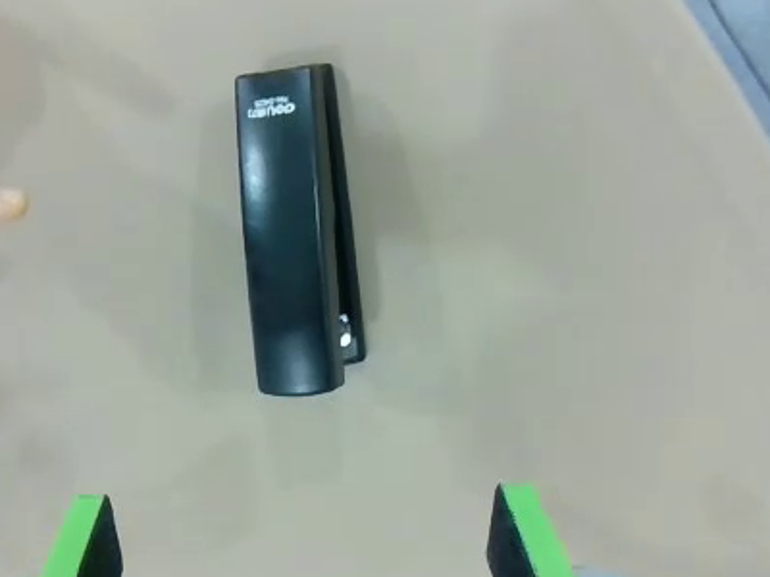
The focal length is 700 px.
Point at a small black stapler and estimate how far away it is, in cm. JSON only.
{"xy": [299, 225], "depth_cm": 22.7}
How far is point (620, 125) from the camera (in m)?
0.236
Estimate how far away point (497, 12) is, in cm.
23.4
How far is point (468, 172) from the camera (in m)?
0.255
